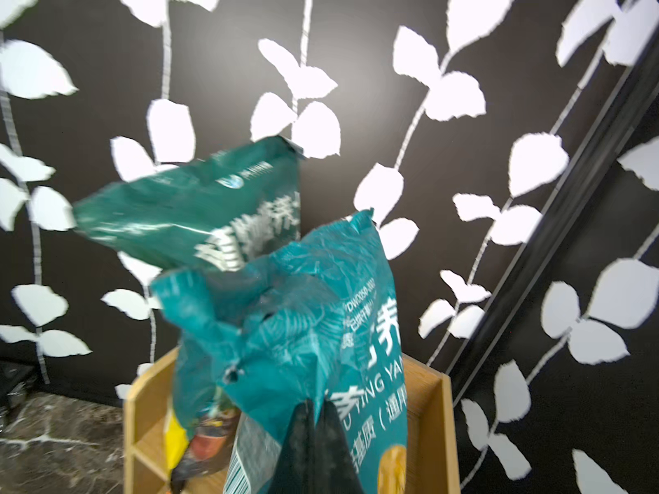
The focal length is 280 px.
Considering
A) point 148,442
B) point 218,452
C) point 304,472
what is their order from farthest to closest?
point 148,442 → point 218,452 → point 304,472

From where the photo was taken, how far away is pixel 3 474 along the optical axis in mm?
438

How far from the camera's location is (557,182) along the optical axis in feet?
1.657

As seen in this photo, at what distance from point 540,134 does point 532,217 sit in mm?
131

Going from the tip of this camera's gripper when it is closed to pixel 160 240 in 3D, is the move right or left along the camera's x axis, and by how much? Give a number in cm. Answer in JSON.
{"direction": "left", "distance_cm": 10.4}

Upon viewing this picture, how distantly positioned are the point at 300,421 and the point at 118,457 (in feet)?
2.298

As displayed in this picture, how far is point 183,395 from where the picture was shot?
0.229 m

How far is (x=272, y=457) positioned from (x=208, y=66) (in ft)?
1.546

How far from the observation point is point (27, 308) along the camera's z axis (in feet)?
1.725

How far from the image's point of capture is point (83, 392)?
59.1 cm

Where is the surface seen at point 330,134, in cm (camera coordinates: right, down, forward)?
(0.0, -16.7, 45.0)

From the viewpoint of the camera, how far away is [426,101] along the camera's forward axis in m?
0.443

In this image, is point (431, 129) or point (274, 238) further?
point (431, 129)

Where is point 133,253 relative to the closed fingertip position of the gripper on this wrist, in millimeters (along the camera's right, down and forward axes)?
(-121, -49, 77)

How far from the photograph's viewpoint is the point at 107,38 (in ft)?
1.252

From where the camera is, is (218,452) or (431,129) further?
(431,129)

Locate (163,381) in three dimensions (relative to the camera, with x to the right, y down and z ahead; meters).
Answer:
(-0.179, 0.135, 0.283)

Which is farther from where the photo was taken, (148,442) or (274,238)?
(148,442)

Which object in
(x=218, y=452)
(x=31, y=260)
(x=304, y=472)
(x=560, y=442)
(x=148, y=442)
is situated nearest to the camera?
(x=304, y=472)

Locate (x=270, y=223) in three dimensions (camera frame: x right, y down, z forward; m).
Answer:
(-0.053, -0.019, 0.244)

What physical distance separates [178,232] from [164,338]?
517 millimetres

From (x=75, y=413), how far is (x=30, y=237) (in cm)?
36.1

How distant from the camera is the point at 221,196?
20.0 cm

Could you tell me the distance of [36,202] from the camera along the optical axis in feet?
1.487

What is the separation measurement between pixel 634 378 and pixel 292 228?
466mm

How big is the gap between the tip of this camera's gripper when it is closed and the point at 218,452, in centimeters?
20.4

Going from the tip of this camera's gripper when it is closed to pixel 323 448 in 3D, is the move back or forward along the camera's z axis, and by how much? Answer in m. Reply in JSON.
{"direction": "back", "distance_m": 0.026}
